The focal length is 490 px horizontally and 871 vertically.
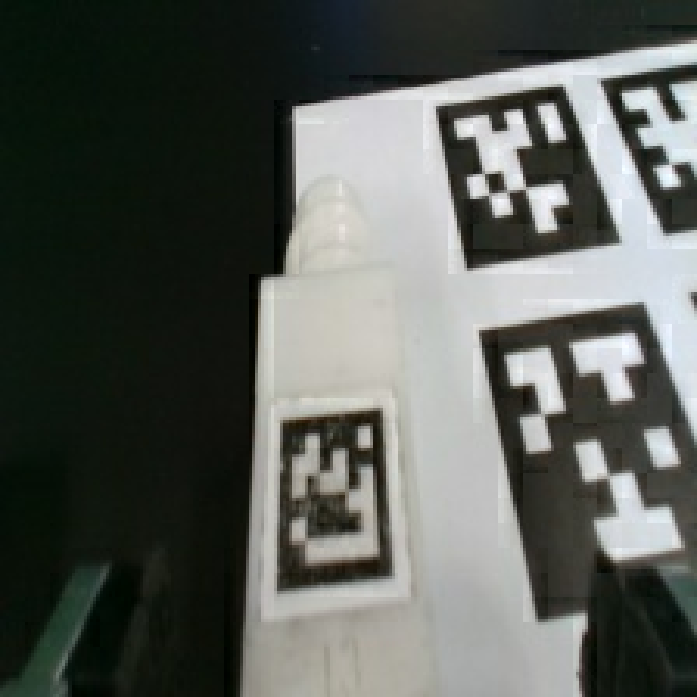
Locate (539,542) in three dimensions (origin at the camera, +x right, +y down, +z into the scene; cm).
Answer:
(4.3, 2.6, 11.4)

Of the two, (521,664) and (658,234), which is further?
(658,234)

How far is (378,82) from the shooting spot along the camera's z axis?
0.189 m

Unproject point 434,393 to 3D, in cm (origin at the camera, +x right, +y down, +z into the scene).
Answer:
(2.2, 0.8, 13.2)

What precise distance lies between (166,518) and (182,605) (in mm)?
15

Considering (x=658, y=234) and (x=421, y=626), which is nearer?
(x=421, y=626)

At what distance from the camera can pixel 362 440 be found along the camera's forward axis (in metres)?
0.093

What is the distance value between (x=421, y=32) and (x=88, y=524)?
15.6cm

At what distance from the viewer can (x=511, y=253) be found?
0.150 m

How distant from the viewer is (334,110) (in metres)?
0.184

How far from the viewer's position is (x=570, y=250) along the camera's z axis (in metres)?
0.150

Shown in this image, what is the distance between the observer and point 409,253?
0.502 feet

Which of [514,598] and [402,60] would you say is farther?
[402,60]

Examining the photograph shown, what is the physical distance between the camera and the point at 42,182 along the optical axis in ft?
0.579

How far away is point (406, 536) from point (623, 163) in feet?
0.409

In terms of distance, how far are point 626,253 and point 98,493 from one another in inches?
6.02

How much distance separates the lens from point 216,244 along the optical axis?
0.160 m
